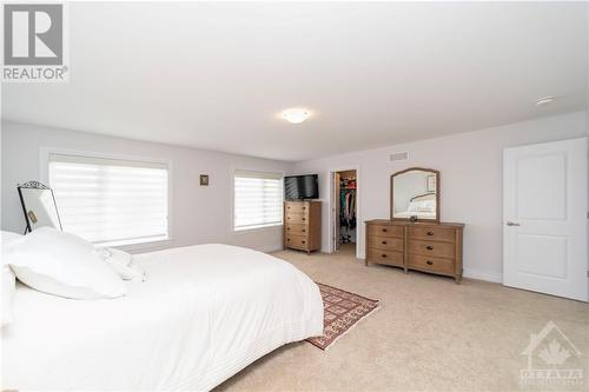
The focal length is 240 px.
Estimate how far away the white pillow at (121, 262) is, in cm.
161.5
